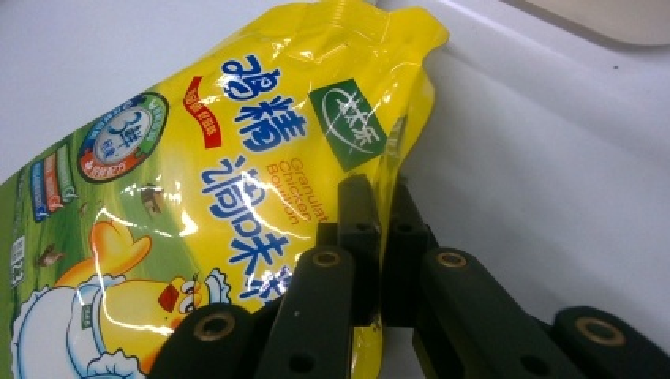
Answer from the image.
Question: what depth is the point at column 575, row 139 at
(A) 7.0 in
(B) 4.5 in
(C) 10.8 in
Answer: B

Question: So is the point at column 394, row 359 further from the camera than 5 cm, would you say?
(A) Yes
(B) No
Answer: A

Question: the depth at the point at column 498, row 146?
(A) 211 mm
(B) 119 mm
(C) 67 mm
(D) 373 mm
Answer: B

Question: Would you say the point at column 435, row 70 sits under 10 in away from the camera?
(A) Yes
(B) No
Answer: A

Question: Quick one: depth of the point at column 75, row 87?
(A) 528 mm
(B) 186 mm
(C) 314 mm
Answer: B

